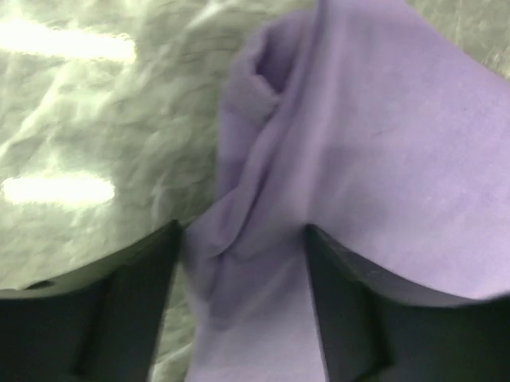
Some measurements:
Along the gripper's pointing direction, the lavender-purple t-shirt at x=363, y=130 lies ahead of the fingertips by 26 millimeters.
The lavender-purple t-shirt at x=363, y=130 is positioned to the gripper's right.
